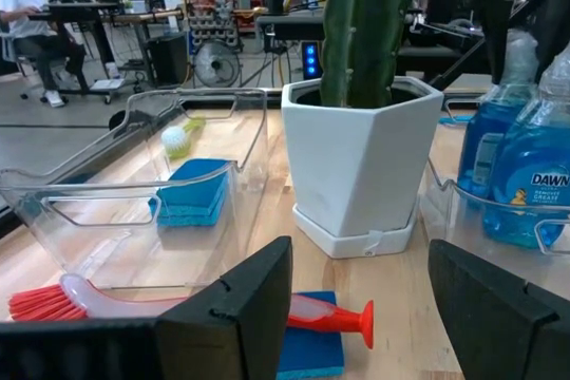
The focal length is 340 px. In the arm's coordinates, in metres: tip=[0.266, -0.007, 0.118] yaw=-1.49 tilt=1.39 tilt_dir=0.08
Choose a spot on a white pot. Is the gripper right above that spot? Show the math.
White pot: at (356, 158)
Spot straight below the gripper: below the picture
Error right in the picture ≈ 0.007 m
Error up in the picture ≈ 0.160 m
Picture right, in the arm's axes = (cos(yaw), sin(yaw)) = (cos(-1.49), sin(-1.49)) = (0.081, -0.997)
Picture up, in the arm's axes = (-sin(yaw), cos(yaw)) = (0.997, 0.081)
Move = error right * picture right + error up * picture up = 0.007 * (0.081, -0.997) + 0.160 * (0.997, 0.081) = (0.160, 0.006) m
Goal = tip + move = (0.266, -0.007) + (0.160, 0.006) = (0.426, -0.001) m
Distance to move = sqrt(0.160^2 + 0.006^2) = 0.160 m
Lined up (within 0.02 m)? 0.160 >= 0.02, so no
